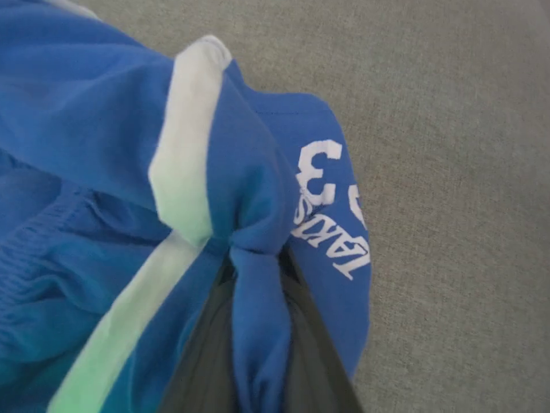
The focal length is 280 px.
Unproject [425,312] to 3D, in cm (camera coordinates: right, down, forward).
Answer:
(7.3, 5.2, 13.8)

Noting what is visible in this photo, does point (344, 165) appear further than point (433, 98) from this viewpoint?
No

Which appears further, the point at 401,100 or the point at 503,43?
the point at 503,43

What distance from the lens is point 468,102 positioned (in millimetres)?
188

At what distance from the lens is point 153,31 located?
0.595 ft

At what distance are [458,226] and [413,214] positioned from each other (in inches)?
1.06

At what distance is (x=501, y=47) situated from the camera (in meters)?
0.213

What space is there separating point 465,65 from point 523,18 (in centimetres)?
9.8

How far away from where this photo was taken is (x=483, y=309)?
0.144 meters

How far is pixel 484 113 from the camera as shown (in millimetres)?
187

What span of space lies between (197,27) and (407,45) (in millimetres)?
147

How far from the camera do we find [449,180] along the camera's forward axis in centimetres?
16.5

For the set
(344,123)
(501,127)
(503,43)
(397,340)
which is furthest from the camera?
(503,43)

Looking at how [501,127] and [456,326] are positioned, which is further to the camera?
[501,127]

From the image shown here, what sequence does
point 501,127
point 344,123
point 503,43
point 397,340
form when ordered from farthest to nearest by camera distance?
point 503,43 > point 501,127 > point 344,123 > point 397,340

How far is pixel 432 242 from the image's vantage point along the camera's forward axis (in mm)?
150

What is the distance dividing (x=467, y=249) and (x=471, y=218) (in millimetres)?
19

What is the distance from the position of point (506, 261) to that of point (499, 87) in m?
0.129

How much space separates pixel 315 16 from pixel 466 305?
0.665ft

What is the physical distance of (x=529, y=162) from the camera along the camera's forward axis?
7.10 inches

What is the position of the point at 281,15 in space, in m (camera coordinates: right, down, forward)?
(0.004, -0.132, 0.190)

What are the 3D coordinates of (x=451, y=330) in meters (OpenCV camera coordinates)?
(0.086, 0.061, 0.137)

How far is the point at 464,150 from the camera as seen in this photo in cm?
17.4
